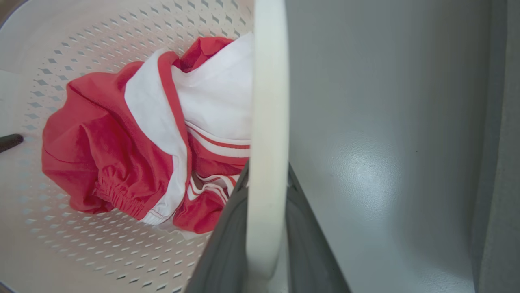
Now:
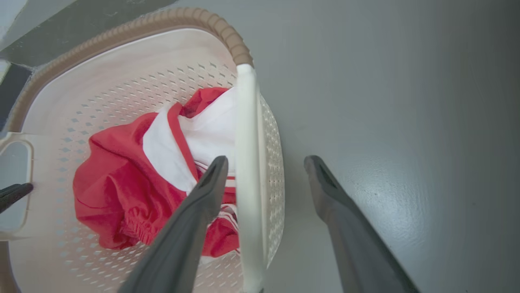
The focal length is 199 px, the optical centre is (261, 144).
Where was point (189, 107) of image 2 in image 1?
[185, 60]
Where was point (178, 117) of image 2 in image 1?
[172, 67]
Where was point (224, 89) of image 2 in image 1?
[229, 40]
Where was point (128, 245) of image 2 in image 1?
[102, 210]
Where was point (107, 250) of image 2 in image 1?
[78, 212]
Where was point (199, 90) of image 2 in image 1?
[199, 39]
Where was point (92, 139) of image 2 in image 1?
[70, 84]
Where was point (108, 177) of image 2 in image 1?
[81, 127]
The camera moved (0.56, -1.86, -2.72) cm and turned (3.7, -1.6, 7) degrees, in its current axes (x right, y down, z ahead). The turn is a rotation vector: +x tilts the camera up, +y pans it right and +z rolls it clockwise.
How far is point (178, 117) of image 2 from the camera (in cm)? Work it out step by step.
Same point in image 1: (172, 67)
Lens distortion: small
Corrected for the turn = (172, 67) rotated by (-3.7, 1.6, -7) degrees = (173, 93)
Shift in y = 93 - 117 = -24 px
Pixels from centre = 93 - 144 = -51 px
Depth = (focal length * move down - pixels from centre * move ahead) / shift = (199 * (-1.86) - (-51) * (-2.72)) / (-24) = (-370.14 - 138.72) / (-24) = -508.86 / (-24) = 21.2 cm
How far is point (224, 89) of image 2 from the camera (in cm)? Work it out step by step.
Same point in image 1: (229, 40)
Lens distortion: small
Corrected for the turn = (229, 40) rotated by (-3.7, 1.6, -7) degrees = (224, 60)
Shift in y = 60 - 89 = -29 px
Pixels from centre = 60 - 144 = -84 px
Depth = (focal length * move down - pixels from centre * move ahead) / shift = (199 * (-1.86) - (-84) * (-2.72)) / (-29) = (-370.14 - 228.48) / (-29) = -598.62 / (-29) = 20.6 cm
